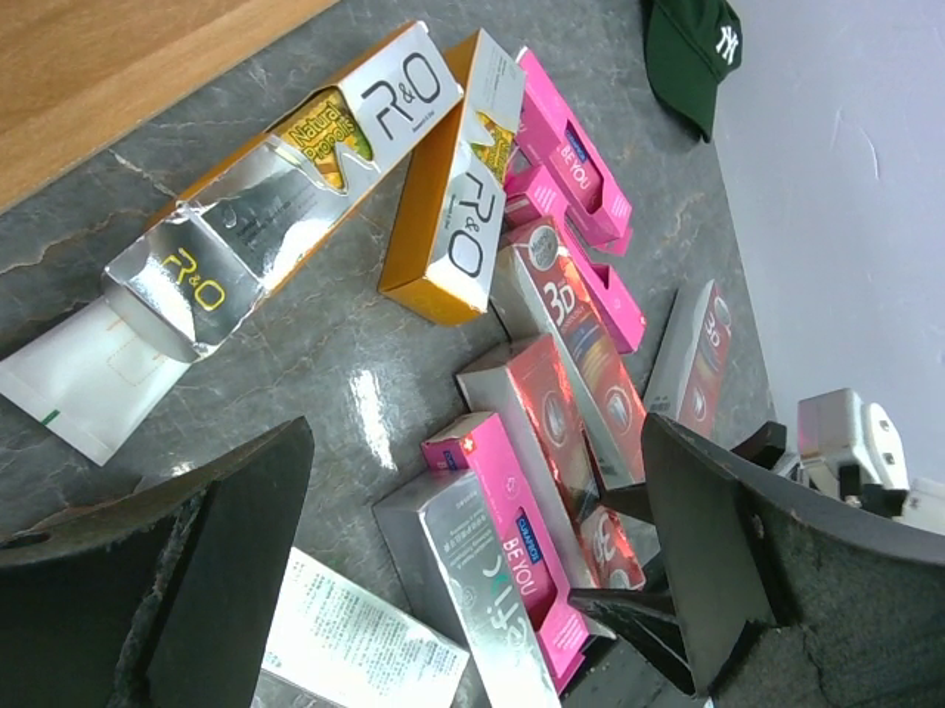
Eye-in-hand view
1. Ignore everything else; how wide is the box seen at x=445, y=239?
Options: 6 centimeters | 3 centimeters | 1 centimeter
6 centimeters
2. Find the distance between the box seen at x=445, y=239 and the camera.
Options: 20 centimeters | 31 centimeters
31 centimeters
